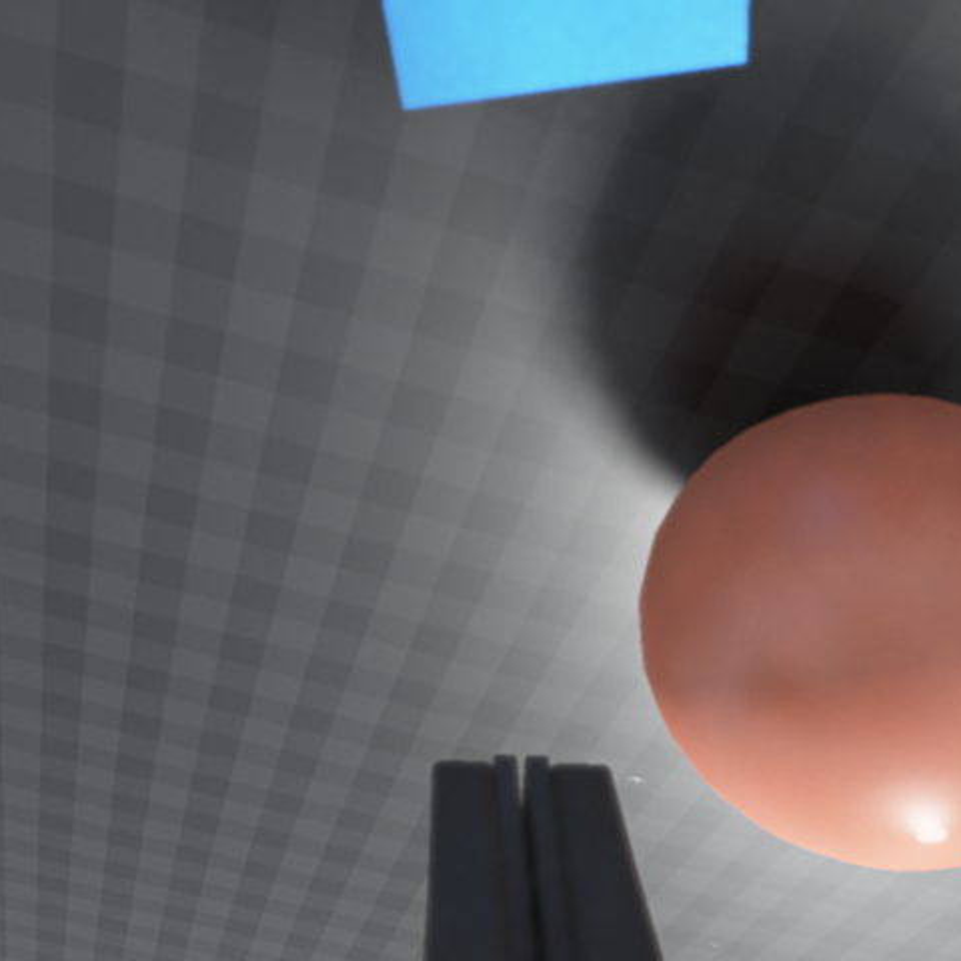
The approach depth from the fingertips to the ball @ column 863, row 629 is about 9 millimetres.
Seen from the hand camera, aiming at point column 683, row 145 calls for a shift up.
To aim the arm at the ball @ column 863, row 629, jog it 37 millimetres right and 19 millimetres up.
Measured from the camera, point column 619, row 619 is 190 millimetres away.
Measured against the claw, point column 619, row 619 lies right.
In this image, the depth of point column 683, row 145 is roughly 130 millimetres.
The lateral shift required before the jaws line up with point column 683, row 145 is 21 millimetres right.
